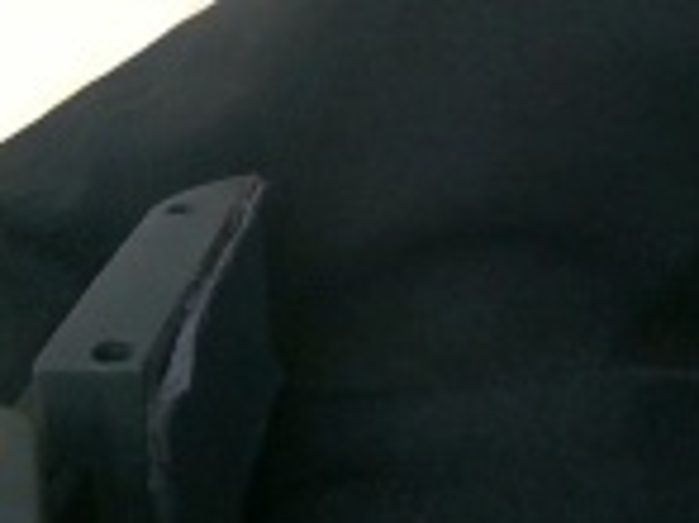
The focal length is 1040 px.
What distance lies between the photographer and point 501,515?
96 mm

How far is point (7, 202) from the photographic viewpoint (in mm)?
157

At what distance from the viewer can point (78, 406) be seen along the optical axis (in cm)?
7.5

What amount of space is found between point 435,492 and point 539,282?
0.146 feet

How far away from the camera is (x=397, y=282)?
0.135 m

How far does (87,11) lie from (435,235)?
3.75 inches

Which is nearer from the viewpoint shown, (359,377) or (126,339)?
(126,339)

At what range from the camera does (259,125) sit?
158mm

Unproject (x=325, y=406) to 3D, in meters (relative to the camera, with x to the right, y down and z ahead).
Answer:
(-0.002, 0.016, 0.120)

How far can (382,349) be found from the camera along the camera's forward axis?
0.424 ft

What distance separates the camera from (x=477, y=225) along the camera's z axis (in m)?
0.139

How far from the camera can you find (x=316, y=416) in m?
0.117

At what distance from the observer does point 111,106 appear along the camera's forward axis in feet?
0.553

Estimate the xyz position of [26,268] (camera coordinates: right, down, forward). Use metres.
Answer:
(-0.044, 0.001, 0.147)

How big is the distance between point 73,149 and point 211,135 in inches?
0.90

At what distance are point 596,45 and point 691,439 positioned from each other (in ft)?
0.236

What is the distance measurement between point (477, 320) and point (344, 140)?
0.037m

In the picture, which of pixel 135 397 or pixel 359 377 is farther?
pixel 359 377

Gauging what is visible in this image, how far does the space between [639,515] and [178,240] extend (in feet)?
0.161

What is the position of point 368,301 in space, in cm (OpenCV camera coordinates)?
(0.3, 0.5, 13.4)
